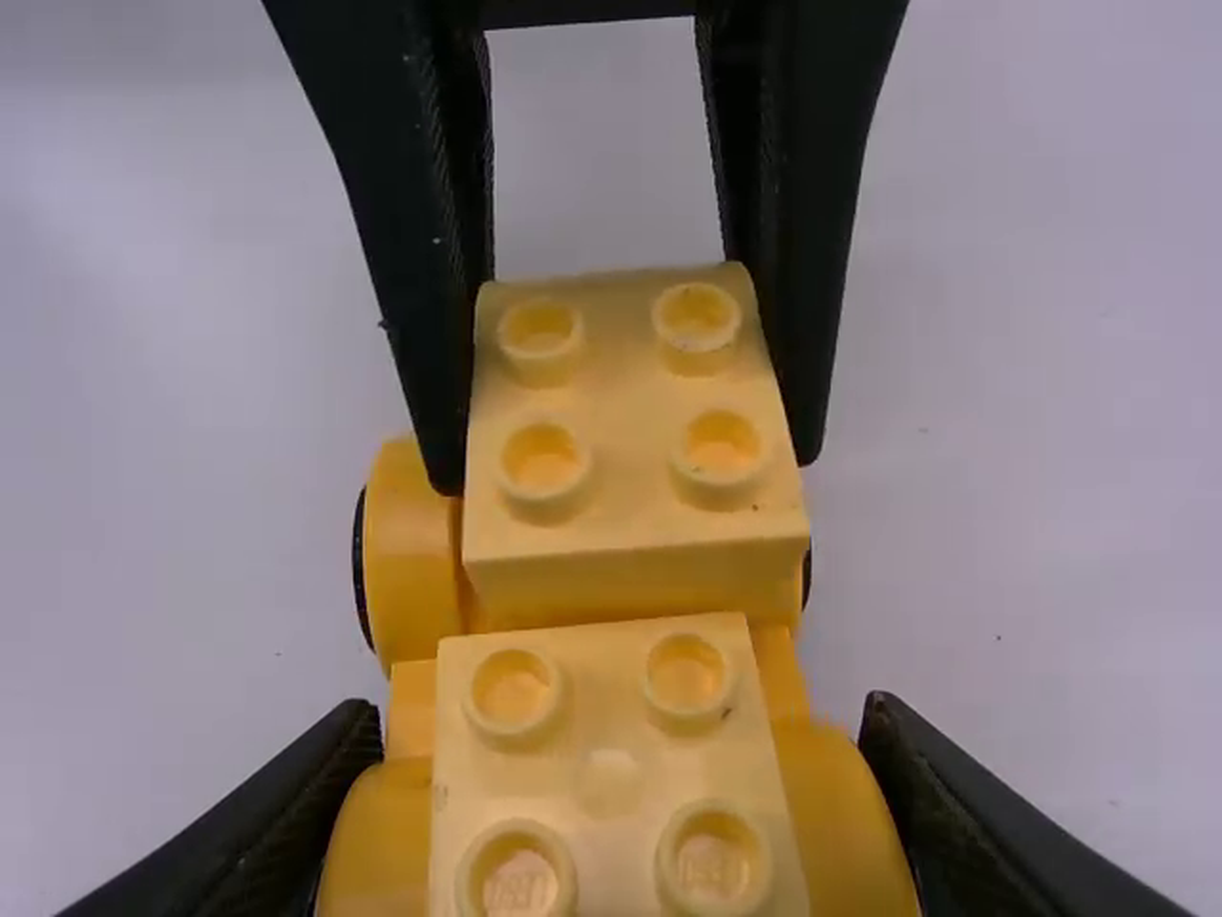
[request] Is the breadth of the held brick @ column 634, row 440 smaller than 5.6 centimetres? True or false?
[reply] True.
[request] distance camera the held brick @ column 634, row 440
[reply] Close to 79 millimetres.
